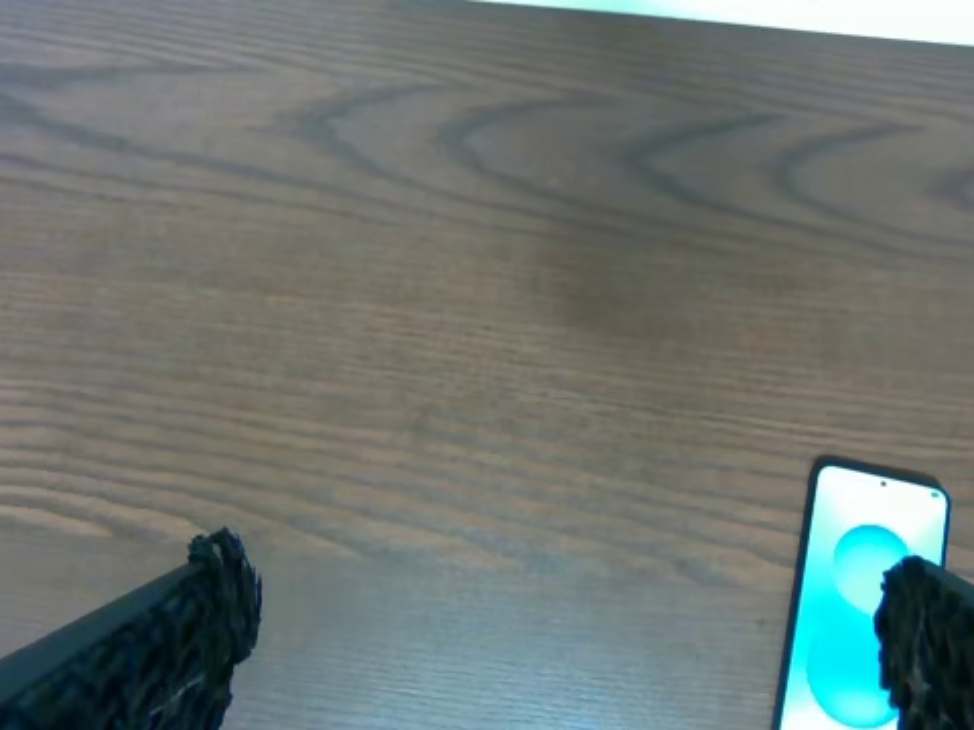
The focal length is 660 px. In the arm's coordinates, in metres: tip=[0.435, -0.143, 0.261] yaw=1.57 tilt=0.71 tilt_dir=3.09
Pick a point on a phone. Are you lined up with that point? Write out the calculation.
Phone: at (875, 505)
Going straight down, the gripper lands at: (542, 551)
Error right in the image ≈ 0.179 m
Error up in the image ≈ 0.025 m
Image right, in the arm's axes = (cos(yaw), sin(yaw)) = (cos(1.57), sin(1.57)) = (0.001, 1.000)
Image up, in the arm's axes = (-sin(yaw), cos(yaw)) = (-1.000, 0.001)
Move = error right * image right + error up * image up = 0.179 * (0.001, 1.000) + 0.025 * (-1.000, 0.001) = (-0.025, 0.179) m
Target = tip + move = (0.435, -0.143) + (-0.025, 0.179) = (0.410, 0.036) m
Length of the move = sqrt((-0.025)^2 + 0.179^2) = 0.181 m
Lined up (within 0.02 m)? 0.181 >= 0.02, so no
